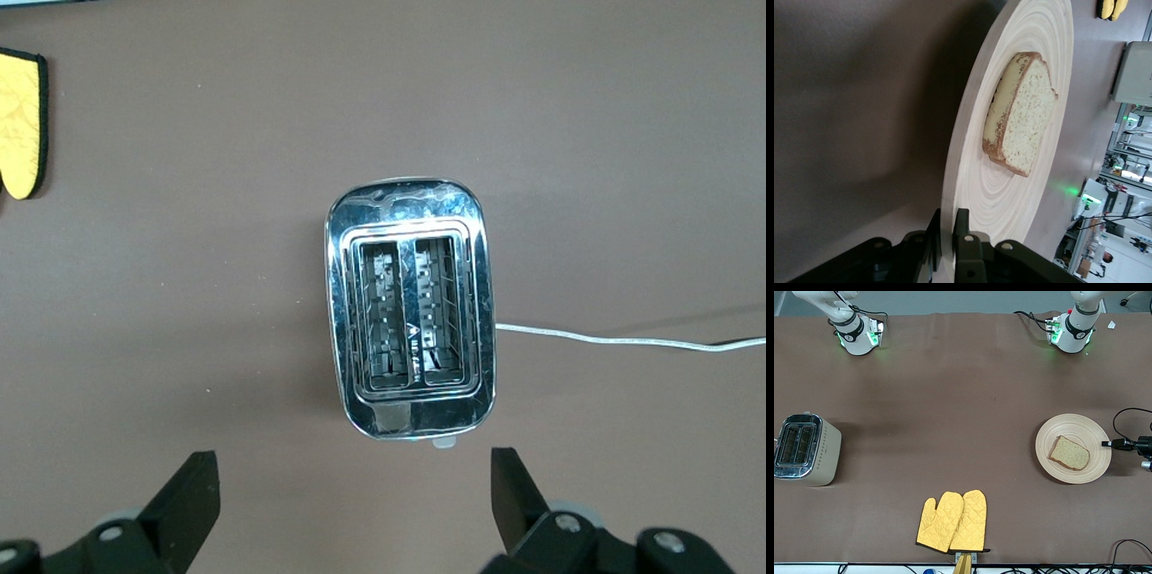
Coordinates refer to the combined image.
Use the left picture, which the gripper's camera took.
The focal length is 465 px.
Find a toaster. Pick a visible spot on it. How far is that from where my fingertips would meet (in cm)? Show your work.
Where the fingertips would meet: at (355, 457), depth ≈ 16.4 cm
Toaster: at (409, 312), depth ≈ 43.4 cm
Ahead = object depth − fingertip depth = 43.4 − 16.4 = 27.0 cm
Right of the fingertips ≈ 3.3 cm
Down from the fingertips ≈ -3.7 cm
Distance = √(ahead² + right² + down²) = √(27.0² + 3.3² + (-3.7)²) = 27.5 cm
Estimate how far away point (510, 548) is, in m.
0.133
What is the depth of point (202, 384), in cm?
62.0
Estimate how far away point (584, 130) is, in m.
0.597
